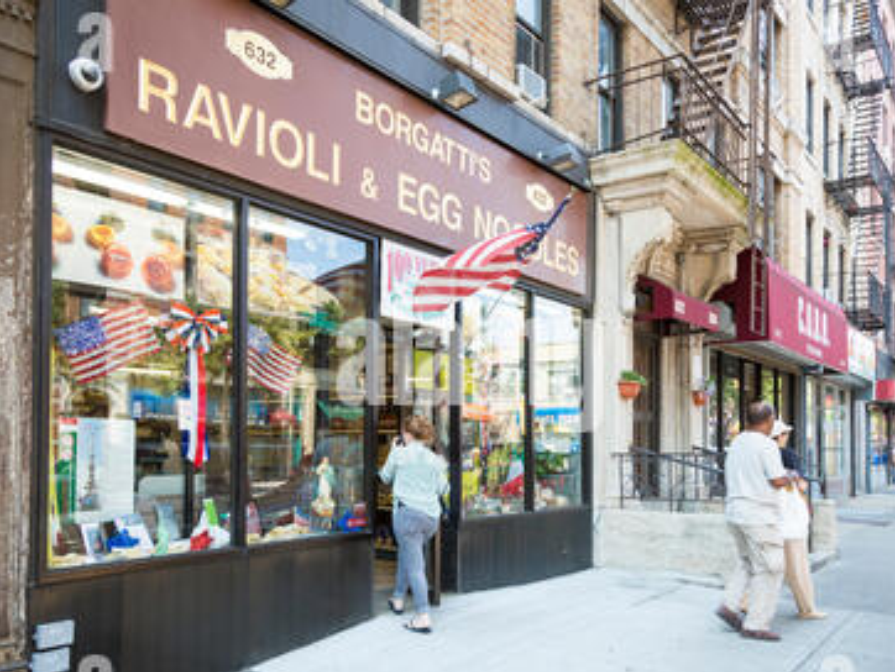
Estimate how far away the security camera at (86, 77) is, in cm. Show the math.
Endpoints: (68, 75), (105, 75)
Actual size: about 20.1 cm
Apparent size = 105 - 68 = 37 px
Focal length: about 730 px
Depth = focal length * actual size / apparent size = 730 * 20.1 / 37 = 396.6 cm
